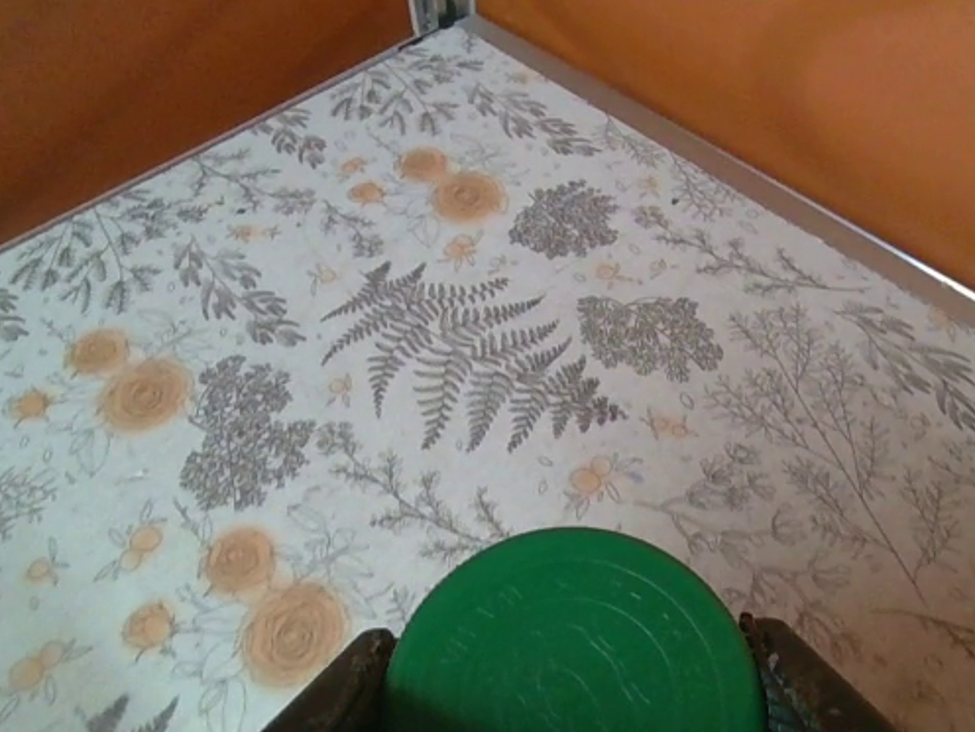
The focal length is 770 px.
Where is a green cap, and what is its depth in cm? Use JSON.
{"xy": [576, 715], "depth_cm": 7.6}
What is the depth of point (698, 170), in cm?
43.9
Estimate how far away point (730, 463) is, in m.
0.33
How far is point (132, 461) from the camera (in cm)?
33.6
